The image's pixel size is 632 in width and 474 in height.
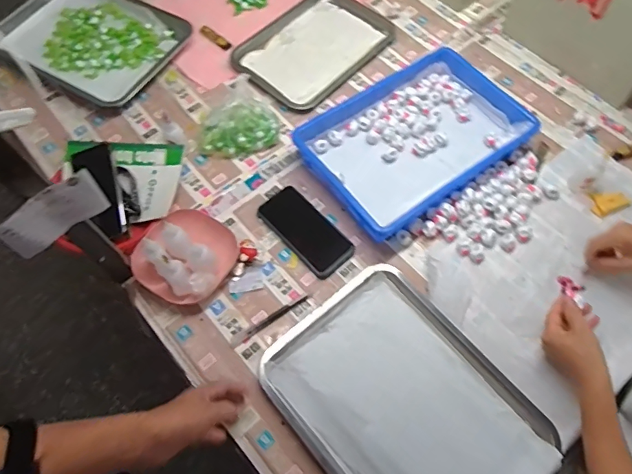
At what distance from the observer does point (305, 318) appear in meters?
0.67

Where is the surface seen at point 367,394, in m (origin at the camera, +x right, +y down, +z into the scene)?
(0.072, 0.220, 0.648)

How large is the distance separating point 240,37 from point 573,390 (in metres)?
0.83

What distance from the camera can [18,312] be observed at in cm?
137.3

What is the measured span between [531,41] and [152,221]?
79.7 cm

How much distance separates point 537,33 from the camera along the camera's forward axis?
88.8 centimetres

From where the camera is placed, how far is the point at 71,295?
4.551 feet

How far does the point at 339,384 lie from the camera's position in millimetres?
649

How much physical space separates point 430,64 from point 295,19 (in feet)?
0.98

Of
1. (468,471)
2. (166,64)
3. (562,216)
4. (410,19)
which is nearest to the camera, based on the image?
(468,471)

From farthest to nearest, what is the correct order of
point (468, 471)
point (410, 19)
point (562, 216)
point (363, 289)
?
point (410, 19), point (562, 216), point (363, 289), point (468, 471)

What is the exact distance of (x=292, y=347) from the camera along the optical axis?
64.8cm

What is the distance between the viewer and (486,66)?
0.90m

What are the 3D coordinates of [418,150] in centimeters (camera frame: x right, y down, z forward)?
(17.8, -15.1, 79.5)

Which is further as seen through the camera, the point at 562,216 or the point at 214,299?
the point at 562,216

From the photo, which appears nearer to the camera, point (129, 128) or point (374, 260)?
point (374, 260)

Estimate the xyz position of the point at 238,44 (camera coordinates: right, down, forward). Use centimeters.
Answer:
(-15.2, -37.8, 89.7)

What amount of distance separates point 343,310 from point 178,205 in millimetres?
313

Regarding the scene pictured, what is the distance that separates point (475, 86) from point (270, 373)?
62.7 cm

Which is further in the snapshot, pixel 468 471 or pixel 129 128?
pixel 129 128

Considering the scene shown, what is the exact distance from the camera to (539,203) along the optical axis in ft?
2.49

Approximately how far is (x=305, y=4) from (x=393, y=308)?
656 mm

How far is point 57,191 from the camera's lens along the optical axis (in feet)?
1.57
